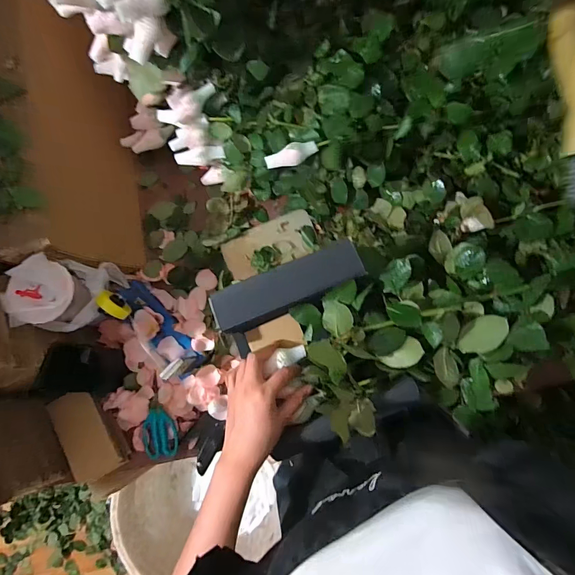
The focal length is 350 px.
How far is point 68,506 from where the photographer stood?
57.37 inches

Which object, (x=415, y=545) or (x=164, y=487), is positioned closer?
(x=415, y=545)

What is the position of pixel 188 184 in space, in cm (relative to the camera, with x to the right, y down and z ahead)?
(-20.4, -21.2, 71.9)

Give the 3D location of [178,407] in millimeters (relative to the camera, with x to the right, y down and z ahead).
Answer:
(-197, 218, 633)

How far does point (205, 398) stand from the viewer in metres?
0.613

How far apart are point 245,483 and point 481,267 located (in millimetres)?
430

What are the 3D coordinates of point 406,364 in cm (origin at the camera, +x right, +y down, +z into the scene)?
(15.4, 10.0, 45.2)

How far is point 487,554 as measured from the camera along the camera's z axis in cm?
20.4

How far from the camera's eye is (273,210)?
70.3 cm

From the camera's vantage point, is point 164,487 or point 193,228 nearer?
point 193,228

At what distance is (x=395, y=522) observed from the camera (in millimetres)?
245

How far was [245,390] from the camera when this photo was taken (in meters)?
0.443

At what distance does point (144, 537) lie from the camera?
1.163m

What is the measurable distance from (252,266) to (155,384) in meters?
0.287

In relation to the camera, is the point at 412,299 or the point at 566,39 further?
the point at 412,299

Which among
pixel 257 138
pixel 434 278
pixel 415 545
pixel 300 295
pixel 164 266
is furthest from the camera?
pixel 164 266

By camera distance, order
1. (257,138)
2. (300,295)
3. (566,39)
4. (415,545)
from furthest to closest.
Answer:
(257,138) → (300,295) → (566,39) → (415,545)

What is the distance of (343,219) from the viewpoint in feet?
2.209

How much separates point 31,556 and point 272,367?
1.787 metres

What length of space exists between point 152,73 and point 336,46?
293 millimetres

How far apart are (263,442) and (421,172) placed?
52.8 cm

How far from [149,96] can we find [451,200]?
58.2 centimetres

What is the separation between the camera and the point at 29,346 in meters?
0.528
